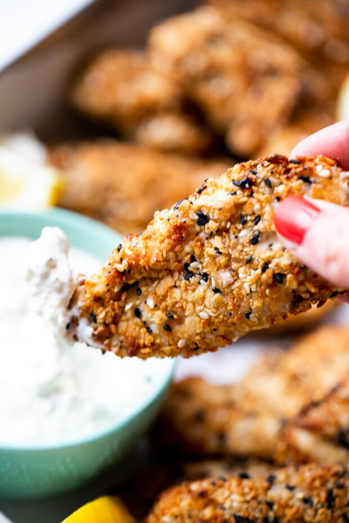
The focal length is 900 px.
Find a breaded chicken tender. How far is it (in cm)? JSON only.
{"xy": [125, 181], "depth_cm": 47.6}
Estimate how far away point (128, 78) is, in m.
0.516
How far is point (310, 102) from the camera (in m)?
0.506
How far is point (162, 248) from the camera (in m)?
0.327
